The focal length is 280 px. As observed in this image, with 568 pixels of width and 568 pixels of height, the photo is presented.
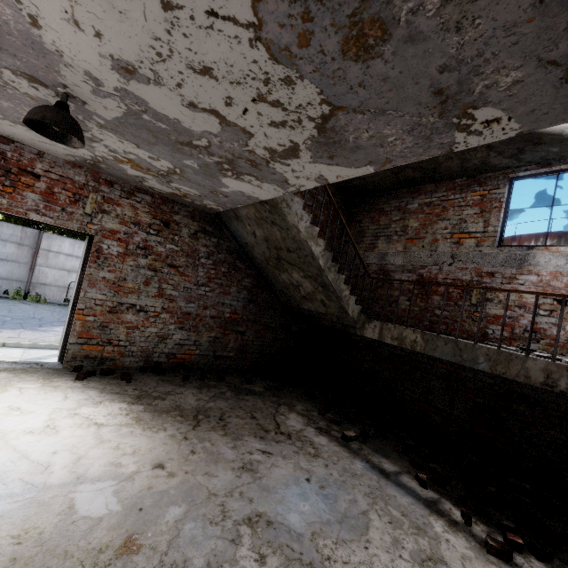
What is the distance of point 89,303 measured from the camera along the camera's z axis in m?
4.69

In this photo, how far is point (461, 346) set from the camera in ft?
13.0

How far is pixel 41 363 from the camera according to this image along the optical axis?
4551mm

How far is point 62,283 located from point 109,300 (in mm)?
14702

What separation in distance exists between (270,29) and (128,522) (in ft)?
10.9

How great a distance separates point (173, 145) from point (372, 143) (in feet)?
6.81

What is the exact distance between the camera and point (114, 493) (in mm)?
2336

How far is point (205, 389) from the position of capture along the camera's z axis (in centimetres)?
497

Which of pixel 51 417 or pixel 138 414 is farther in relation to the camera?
pixel 138 414

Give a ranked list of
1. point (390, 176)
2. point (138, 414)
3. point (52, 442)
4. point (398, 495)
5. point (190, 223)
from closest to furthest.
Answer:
point (52, 442) < point (398, 495) < point (138, 414) < point (190, 223) < point (390, 176)

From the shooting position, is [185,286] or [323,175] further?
[185,286]

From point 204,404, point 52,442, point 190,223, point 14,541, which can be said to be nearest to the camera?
point 14,541

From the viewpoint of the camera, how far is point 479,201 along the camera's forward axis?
5.62m

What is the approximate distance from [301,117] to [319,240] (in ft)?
7.81

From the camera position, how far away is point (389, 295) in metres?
6.77

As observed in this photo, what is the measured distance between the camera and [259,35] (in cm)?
151

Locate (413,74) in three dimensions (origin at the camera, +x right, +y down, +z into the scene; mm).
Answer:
(702, -1140, 1543)

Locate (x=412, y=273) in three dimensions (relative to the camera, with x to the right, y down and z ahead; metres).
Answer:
(2.90, -0.23, 6.42)

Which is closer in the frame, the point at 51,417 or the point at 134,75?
the point at 134,75

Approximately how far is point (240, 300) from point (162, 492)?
4165mm

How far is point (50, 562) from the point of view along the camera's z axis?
5.65 feet

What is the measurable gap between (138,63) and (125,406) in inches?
150

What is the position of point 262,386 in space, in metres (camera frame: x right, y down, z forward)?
(-0.44, 2.08, 5.76)
